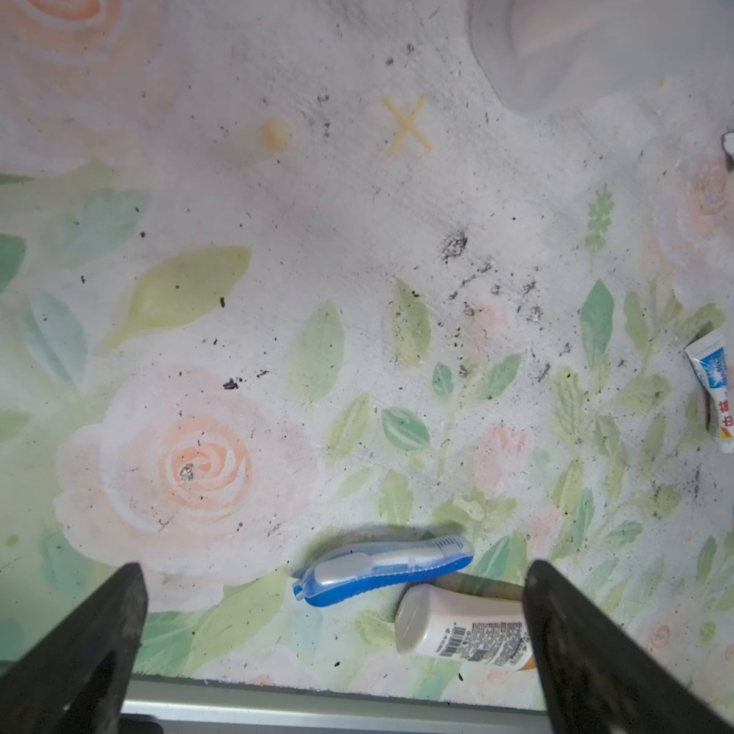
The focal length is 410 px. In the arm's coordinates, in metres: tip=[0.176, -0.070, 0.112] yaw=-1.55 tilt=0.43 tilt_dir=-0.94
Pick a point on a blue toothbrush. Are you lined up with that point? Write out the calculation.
Blue toothbrush: pixel (382, 566)
Going straight down, the gripper lands at: (260, 419)
Error right in the picture: about 0.058 m
Error up in the picture: about -0.082 m
Picture right, in the arm's axes = (cos(yaw), sin(yaw)) = (cos(-1.55), sin(-1.55)) = (0.021, -1.000)
Picture up, in the arm's axes = (-sin(yaw), cos(yaw)) = (1.000, 0.021)
Move = error right * picture right + error up * picture up = 0.058 * (0.021, -1.000) + (-0.082) * (1.000, 0.021) = (-0.081, -0.060) m
Goal = tip + move = (0.176, -0.070) + (-0.081, -0.060) = (0.095, -0.130) m
Distance to move = sqrt((-0.081)^2 + (-0.060)^2) = 0.101 m
Lined up (within 0.02 m)? 0.101 >= 0.02, so no
